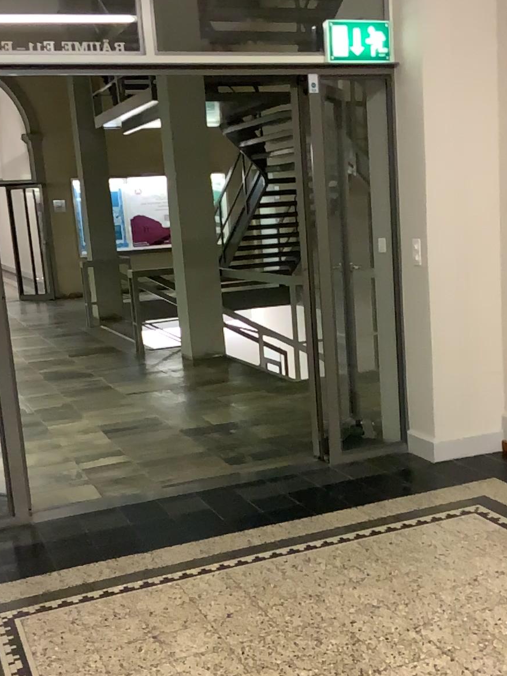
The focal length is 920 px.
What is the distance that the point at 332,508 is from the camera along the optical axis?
14.1 ft

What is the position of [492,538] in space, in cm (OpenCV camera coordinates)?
(101, 85, 382)

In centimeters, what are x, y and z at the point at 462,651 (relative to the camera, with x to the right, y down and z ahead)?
(67, 100, 288)

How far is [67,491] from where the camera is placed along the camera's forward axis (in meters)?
4.77

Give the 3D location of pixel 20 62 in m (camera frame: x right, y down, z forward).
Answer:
(-1.05, -1.24, 4.23)

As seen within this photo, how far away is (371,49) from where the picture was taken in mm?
4839

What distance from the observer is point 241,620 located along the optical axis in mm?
3244

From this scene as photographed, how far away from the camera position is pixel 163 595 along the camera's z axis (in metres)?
3.52

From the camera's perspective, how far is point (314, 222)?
4921 mm

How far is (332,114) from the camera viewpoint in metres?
4.91

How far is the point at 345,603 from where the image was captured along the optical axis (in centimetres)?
332

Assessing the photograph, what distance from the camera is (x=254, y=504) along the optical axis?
4455 millimetres
